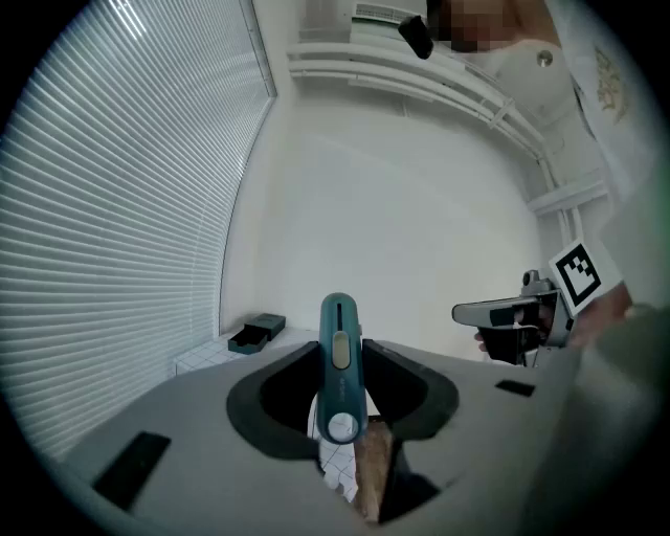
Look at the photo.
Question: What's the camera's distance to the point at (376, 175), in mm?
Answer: 1201 millimeters

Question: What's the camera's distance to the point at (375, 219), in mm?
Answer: 1128 millimeters

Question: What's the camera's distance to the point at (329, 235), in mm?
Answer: 1095 millimeters

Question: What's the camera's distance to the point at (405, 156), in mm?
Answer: 1259 millimeters

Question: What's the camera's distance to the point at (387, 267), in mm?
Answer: 1065 millimeters

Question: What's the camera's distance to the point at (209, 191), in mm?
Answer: 605 millimeters

